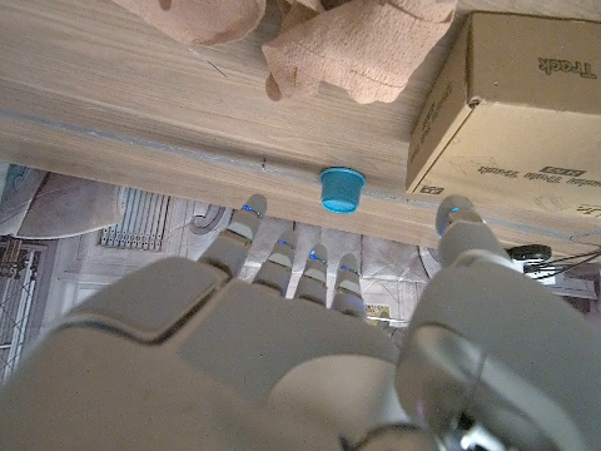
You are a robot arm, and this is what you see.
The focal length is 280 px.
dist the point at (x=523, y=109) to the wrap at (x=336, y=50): 12.0 centimeters
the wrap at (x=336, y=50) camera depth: 17.3 centimeters
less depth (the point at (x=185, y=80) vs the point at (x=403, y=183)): The point at (x=185, y=80)
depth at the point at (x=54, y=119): 44.4 centimeters
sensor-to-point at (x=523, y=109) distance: 16.0 centimeters
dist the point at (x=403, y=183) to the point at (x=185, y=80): 31.3 centimeters
